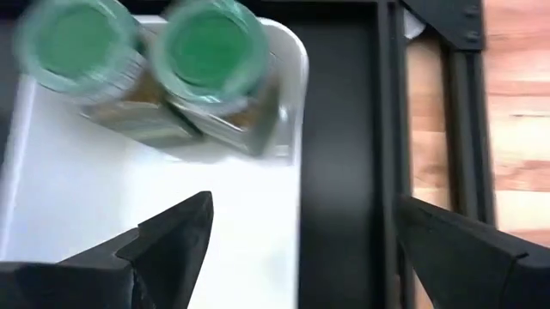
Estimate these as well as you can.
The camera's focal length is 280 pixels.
Q: Does the ray from the fingers go within 46 millimeters of the green-lidded jar seen at column 212, row 60?
A. No
B. Yes
A: A
Q: Find the depth of the green-lidded jar seen at column 212, row 60.
A. 105 millimeters
B. 189 millimeters
A: A
